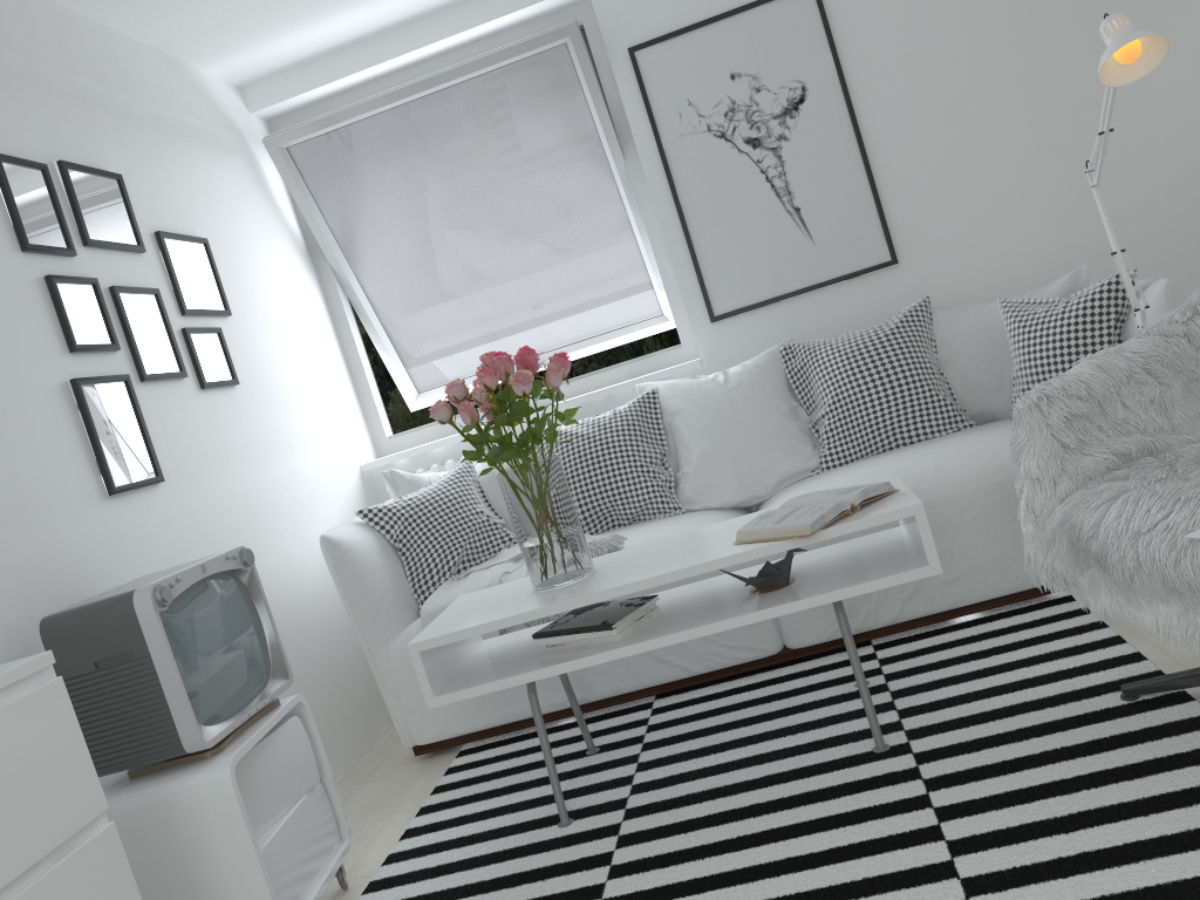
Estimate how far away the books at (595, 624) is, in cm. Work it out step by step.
Edge pixels: (534, 633), (653, 613)
Physical size ~ 29.8 cm
Size in pixels = sqrt((653 - 534)**2 + (633 - 613)**2) = 121 px
Focal length ~ 1040 px
Distance = focal length * physical size / size in pixels = 1040 * 29.8 / 121 = 256.1 cm
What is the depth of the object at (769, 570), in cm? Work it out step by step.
Edge pixels: (724, 573), (803, 550)
Physical size ~ 19.7 cm
Size in pixels = sqrt((803 - 724)**2 + (573 - 550)**2) = 82 px
Distance = focal length * physical size / size in pixels = 1040 * 19.7 / 82 = 249.9 cm
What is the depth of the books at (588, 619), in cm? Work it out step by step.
Edge pixels: (535, 631), (652, 611)
Physical size ~ 29.2 cm
Size in pixels = sqrt((652 - 535)**2 + (631 - 611)**2) = 119 px
Distance = focal length * physical size / size in pixels = 1040 * 29.2 / 119 = 255.2 cm
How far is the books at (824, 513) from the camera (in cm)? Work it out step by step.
Edge pixels: (736, 543), (890, 482)
Physical size ~ 38.2 cm
Size in pixels = sqrt((890 - 736)**2 + (543 - 482)**2) = 166 px
Distance = focal length * physical size / size in pixels = 1040 * 38.2 / 166 = 239.3 cm
